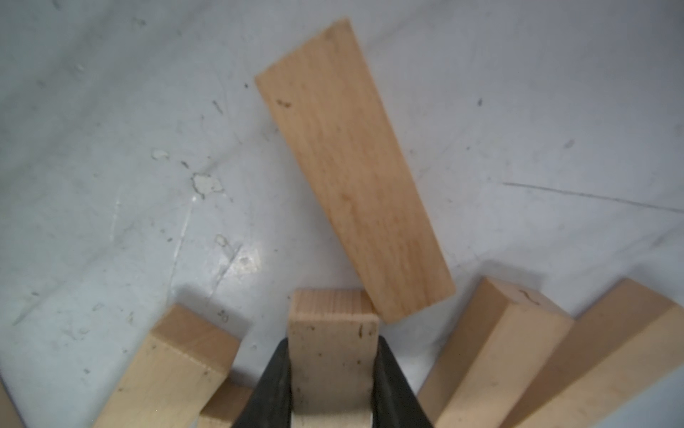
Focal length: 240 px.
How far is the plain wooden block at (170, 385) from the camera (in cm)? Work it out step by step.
True size ≈ 2.8 cm
Edge pixels: (131, 362), (203, 406)
Size in pixels = √((203 - 131)² + (406 - 362)²) = 84 px
Depth = focal length × true size / size in pixels = 240 × 2.8 / 84 = 8.0 cm
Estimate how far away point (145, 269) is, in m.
0.085
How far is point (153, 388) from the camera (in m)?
0.082
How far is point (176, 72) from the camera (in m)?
0.067
